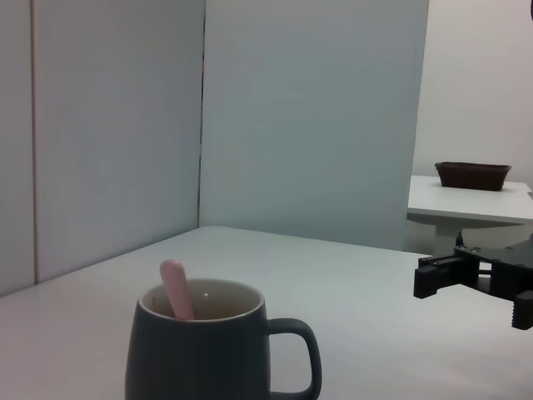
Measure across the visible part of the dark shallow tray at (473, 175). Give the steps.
True size ≈ 24.4 cm
Edge pixels: (438, 174), (505, 178)
Size in pixels = √((505 − 438)² + (178 − 174)²) = 67 px
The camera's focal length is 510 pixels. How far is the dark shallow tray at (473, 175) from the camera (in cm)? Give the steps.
Depth = focal length × true size ÷ size in pixels = 510 × 24.4 ÷ 67 = 185.7 cm
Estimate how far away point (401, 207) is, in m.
0.897
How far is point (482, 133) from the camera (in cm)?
243.0
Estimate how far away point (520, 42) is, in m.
2.344
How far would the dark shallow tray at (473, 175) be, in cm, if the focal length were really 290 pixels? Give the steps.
Depth = focal length × true size ÷ size in pixels = 290 × 24.4 ÷ 67 = 105.6 cm
